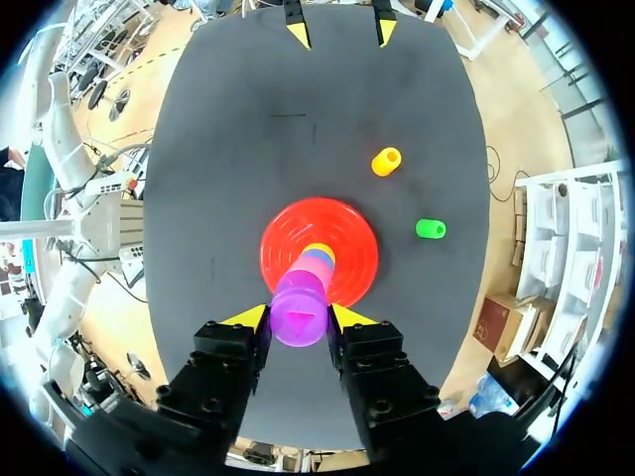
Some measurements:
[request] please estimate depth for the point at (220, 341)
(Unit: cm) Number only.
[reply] 7.3
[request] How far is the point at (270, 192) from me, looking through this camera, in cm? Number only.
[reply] 31.2
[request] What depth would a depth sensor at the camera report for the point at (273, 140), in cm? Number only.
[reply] 30.5
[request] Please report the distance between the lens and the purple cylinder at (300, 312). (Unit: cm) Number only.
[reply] 10.4
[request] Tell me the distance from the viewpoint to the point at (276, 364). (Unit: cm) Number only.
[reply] 33.2
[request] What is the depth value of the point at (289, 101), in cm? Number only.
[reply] 29.7
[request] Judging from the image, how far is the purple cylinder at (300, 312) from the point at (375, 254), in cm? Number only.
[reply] 20.1
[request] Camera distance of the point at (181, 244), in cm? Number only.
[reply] 33.9
